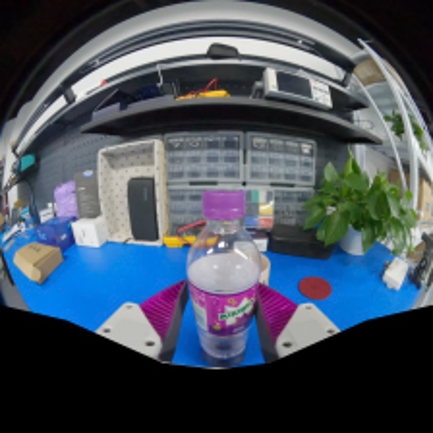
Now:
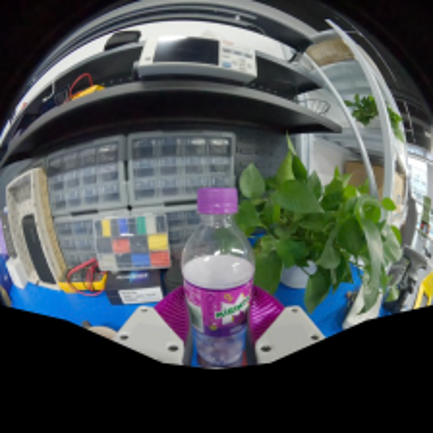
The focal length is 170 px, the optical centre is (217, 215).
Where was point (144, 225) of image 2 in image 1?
[257, 196]
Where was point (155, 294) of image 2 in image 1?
[262, 244]
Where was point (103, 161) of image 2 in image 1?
[226, 147]
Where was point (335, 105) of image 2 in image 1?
[379, 120]
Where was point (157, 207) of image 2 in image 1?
[265, 186]
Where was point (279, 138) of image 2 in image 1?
[340, 146]
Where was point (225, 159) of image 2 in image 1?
[309, 158]
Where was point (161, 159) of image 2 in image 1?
[270, 152]
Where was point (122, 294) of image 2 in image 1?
hidden
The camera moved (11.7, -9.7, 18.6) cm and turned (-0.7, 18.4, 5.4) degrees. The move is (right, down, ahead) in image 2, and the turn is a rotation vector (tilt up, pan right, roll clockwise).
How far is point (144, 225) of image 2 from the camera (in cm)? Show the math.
Same point in image 1: (257, 196)
Lens distortion: too large to triangulate
Estimated depth ≈ 36.3 cm
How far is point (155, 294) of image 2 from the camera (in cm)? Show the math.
Same point in image 1: (262, 244)
Lens distortion: too large to triangulate
Estimated depth ≈ 32.6 cm
